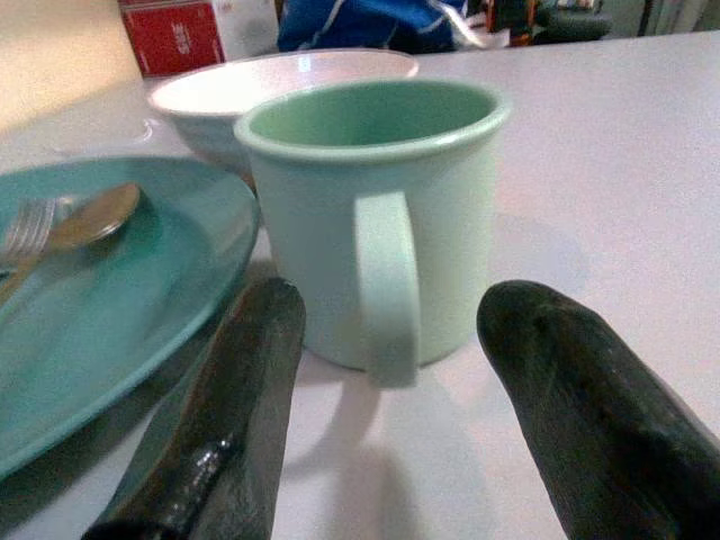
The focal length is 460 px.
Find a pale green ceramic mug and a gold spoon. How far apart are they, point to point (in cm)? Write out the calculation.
Pale green ceramic mug: pixel (374, 171), depth ≈ 11.2 cm
Gold spoon: pixel (104, 214), depth ≈ 20.9 cm
Difference in the image plane ≈ 12.1 cm
Depth difference = 20.9 - 11.2 = 9.7 cm
Straight-line distance = √(difference in the image plane² + depth difference²) = √(12.1² + 9.7²) = 15.5 cm
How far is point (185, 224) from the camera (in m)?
0.206
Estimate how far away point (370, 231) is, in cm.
10.0
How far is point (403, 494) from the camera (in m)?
0.111
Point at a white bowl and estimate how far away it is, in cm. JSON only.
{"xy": [204, 100], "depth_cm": 28.3}
